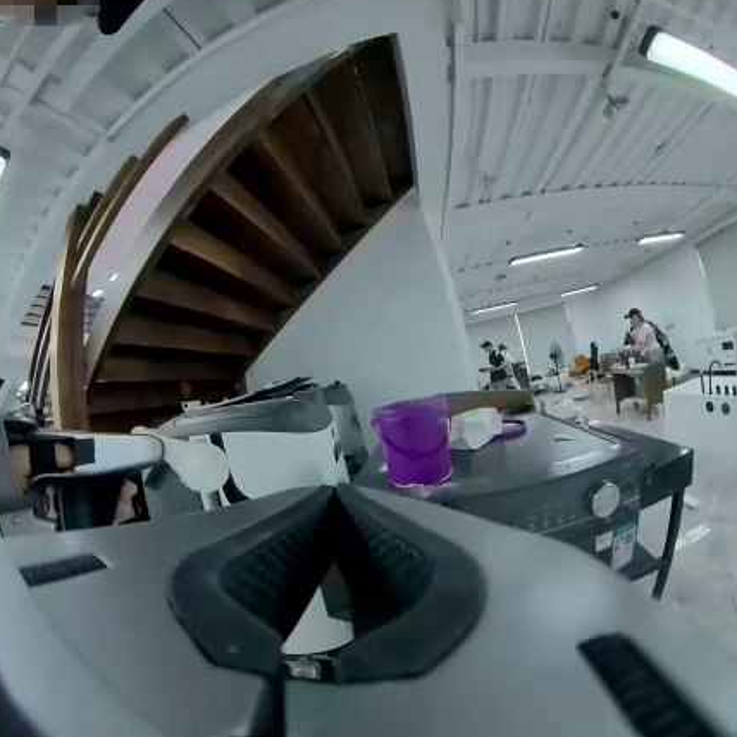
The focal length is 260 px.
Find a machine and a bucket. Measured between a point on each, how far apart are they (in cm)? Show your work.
Machine: at (572, 477), depth ≈ 34.2 cm
Bucket: at (412, 439), depth ≈ 49.0 cm
Offset across the image ≈ 26.7 cm
Depth offset = 49.0 − 34.2 = 14.8 cm
Total distance = √(offset across the image² + depth offset²) = √(26.7² + 14.8²) = 30.5 cm
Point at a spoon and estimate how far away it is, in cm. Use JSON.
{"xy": [195, 460], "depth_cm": 21.4}
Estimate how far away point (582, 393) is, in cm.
441.2
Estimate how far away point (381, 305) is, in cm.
190.7
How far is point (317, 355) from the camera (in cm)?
200.6
